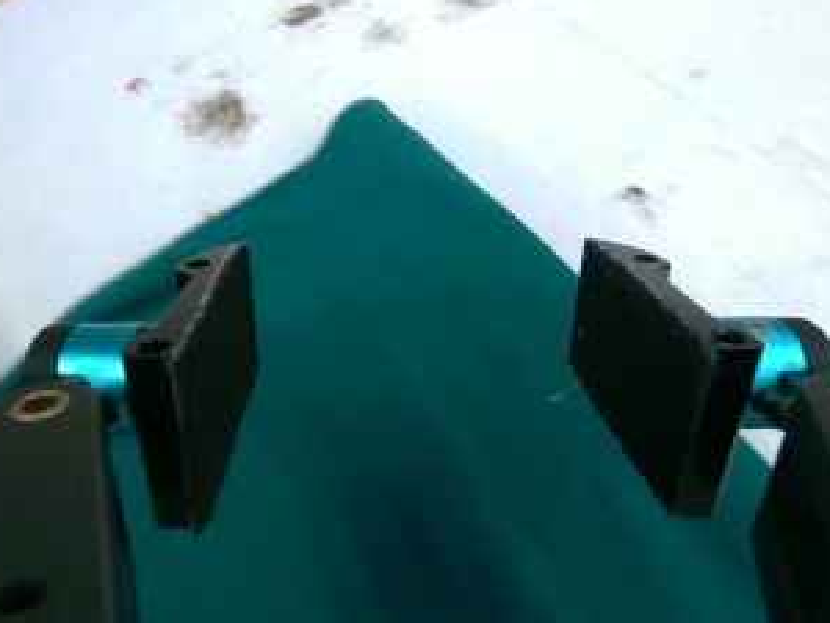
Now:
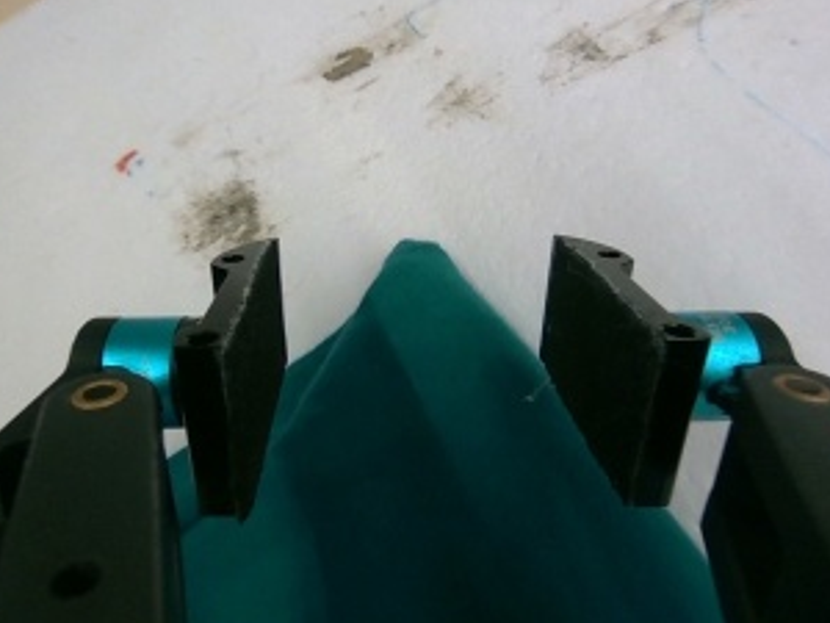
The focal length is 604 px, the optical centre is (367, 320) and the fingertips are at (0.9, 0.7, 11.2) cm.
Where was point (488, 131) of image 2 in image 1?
[405, 51]
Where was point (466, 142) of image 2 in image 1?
[390, 58]
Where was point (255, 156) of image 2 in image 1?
[238, 74]
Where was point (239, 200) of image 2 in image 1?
[228, 102]
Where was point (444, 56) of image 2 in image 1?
[371, 7]
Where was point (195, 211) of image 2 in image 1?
[194, 111]
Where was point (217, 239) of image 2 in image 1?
[213, 126]
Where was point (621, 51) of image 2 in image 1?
[490, 0]
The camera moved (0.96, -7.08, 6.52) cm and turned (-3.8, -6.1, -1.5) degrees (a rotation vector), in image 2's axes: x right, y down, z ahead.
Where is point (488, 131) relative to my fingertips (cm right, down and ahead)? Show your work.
In image 1: (405, 51)
Lens distortion: small
Corrected for the turn = (405, 51) rotated by (3.8, 6.1, 1.5) degrees = (481, -1)
Shift in y = -1 - 131 = -132 px
Pixels from centre = -1 - 320 = -321 px
Depth = (focal length * move down - pixels from centre * move ahead) / shift = (604 * (-7.08) - (-321) * 6.52) / (-132) = (-4276.32 - (-2092.92)) / (-132) = -2183.4 / (-132) = 16.5 cm
Right of the camera = (x - centre x) * depth / focal length = (488 - 367) * 16.5 / 604 = 3.3 cm
Down from the camera = (y - centre y) * depth / focal length = (131 - 320) * 16.5 / 604 = -5.2 cm
From the fingertips = (right, down, depth) - fingertips = (3.3, -5.2, 16.5) - (0.9, 0.7, 11.2) = (2.4, -5.9, 5.3) cm
Between the fingers? no
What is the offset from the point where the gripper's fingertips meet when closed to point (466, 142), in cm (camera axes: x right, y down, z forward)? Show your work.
In image 1: (390, 58)
Lens distortion: small
Corrected for the turn = (390, 58) rotated by (3.8, 6.1, 1.5) degrees = (464, 7)
Shift in y = 7 - 142 = -135 px
Pixels from centre = 7 - 320 = -313 px
Depth = (focal length * move down - pixels from centre * move ahead) / shift = (604 * (-7.08) - (-313) * 6.52) / (-135) = (-4276.32 - (-2040.76)) / (-135) = -2235.56 / (-135) = 16.6 cm
Right of the camera = (x - centre x) * depth / focal length = (466 - 367) * 16.6 / 604 = 2.7 cm
Down from the camera = (y - centre y) * depth / focal length = (142 - 320) * 16.6 / 604 = -4.9 cm
From the fingertips = (right, down, depth) - fingertips = (2.7, -4.9, 16.6) - (0.9, 0.7, 11.2) = (1.8, -5.6, 5.4) cm
Between the fingers? no
